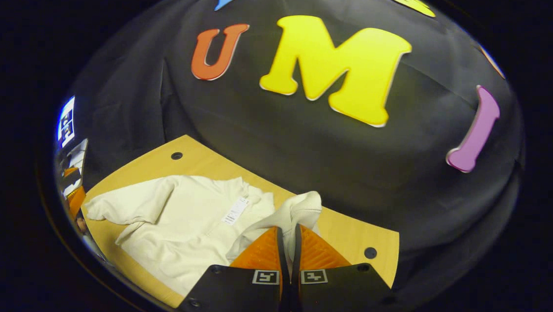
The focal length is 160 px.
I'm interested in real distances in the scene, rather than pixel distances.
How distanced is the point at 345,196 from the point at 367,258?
0.262m

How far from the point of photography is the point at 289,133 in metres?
0.452

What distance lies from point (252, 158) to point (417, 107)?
55.8 cm

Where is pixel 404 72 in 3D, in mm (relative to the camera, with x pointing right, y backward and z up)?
(297, -225, 232)

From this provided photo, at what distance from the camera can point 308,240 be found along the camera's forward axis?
0.105 metres

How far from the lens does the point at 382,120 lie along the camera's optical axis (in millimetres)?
312

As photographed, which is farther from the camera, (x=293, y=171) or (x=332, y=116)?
(x=293, y=171)

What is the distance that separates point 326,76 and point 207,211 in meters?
0.527

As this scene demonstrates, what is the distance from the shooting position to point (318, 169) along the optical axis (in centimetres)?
46.5

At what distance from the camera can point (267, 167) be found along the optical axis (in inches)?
22.10

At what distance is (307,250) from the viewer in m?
0.090

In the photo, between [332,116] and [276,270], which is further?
[332,116]

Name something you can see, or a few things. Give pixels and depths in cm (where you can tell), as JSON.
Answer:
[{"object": "white neck label", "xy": [235, 210], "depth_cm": 42.9}, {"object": "sleeve", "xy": [296, 211]}]

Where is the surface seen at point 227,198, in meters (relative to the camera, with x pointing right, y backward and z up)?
(-0.156, -0.465, -0.149)

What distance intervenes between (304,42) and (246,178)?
540 mm

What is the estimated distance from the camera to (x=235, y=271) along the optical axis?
0.062m

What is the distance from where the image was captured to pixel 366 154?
0.373 m

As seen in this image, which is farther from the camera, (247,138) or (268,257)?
(247,138)
